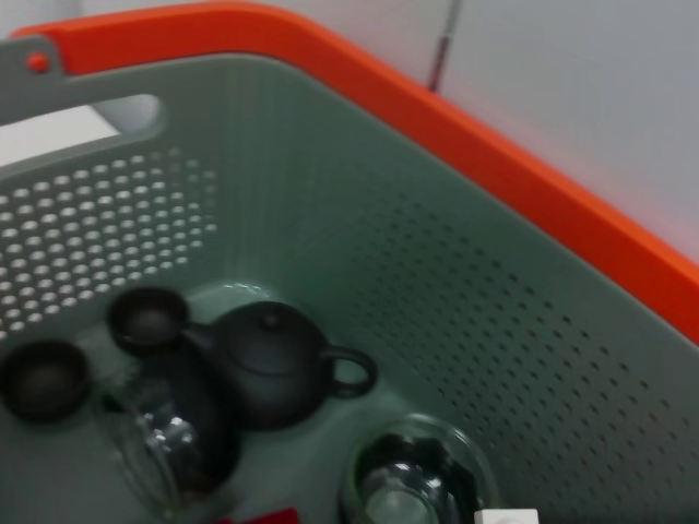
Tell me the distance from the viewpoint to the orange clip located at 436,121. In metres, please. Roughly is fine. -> Maybe 0.30 metres.
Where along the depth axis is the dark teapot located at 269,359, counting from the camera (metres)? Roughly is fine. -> Around 0.36 metres.
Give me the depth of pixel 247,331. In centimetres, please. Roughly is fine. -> Depth: 37 centimetres.
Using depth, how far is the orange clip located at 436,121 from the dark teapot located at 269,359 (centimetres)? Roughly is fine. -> ~15 centimetres
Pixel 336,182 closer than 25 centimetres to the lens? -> No.
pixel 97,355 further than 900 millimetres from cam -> No.
